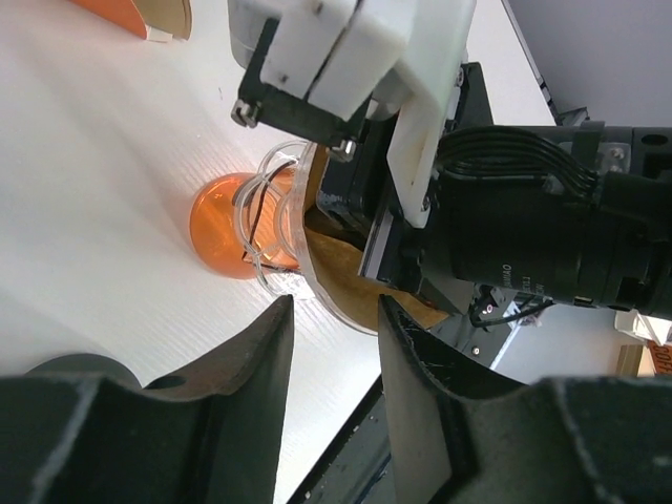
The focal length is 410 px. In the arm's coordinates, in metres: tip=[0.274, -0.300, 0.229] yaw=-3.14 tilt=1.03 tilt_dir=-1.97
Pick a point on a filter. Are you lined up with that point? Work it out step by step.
Filter: at (352, 284)
Spot straight below the gripper: (194, 284)
Offset right in the image ~ 0.025 m
Offset up in the image ~ 0.006 m
Image right, in the arm's axes = (cos(yaw), sin(yaw)) = (cos(-3.14), sin(-3.14)) = (-1.000, -0.002)
Image up, in the arm's axes = (-sin(yaw), cos(yaw)) = (0.002, -1.000)
Move = offset right * image right + offset up * image up = 0.025 * (-1.000, -0.002) + 0.006 * (0.002, -1.000) = (-0.025, -0.006) m
New position = tip + move = (0.274, -0.300) + (-0.025, -0.006) = (0.249, -0.306) m
Distance to move = sqrt((-0.025)**2 + (-0.006)**2) = 0.026 m
Lined up (within 0.02 m)? 0.026 >= 0.02, so no
